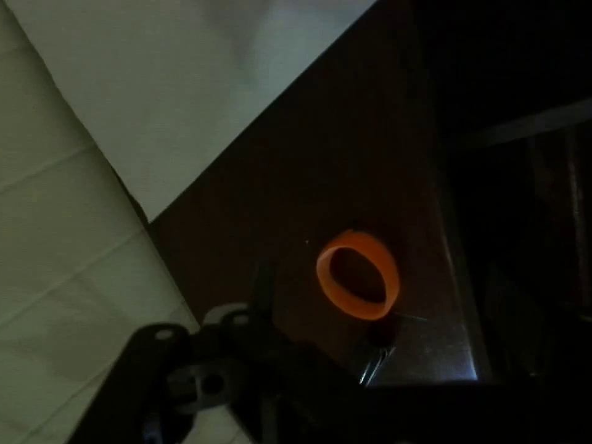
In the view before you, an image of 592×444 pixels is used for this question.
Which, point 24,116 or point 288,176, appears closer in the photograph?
point 288,176

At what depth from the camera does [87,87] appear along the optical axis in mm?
378

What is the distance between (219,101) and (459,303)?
190 mm

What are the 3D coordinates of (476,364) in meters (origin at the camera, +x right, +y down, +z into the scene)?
(0.109, 0.086, 0.272)

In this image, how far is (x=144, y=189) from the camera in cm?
41.1

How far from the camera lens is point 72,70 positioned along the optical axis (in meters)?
0.379

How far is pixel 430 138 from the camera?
215 mm

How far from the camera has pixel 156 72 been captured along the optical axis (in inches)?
12.34

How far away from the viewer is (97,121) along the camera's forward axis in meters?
0.397

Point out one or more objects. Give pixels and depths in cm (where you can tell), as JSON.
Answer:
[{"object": "wall", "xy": [15, 246], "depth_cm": 36.6}, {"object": "band", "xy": [382, 258]}]

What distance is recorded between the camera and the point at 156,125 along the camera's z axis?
0.347m

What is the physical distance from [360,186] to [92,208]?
27.5cm

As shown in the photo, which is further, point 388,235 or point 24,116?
point 24,116

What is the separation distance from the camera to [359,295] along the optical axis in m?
0.302

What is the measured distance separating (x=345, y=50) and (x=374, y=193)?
0.078 metres

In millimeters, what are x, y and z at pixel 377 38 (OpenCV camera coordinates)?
(37, -82, 203)

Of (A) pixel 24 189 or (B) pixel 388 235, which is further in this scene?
(A) pixel 24 189

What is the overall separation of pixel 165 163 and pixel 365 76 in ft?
0.675
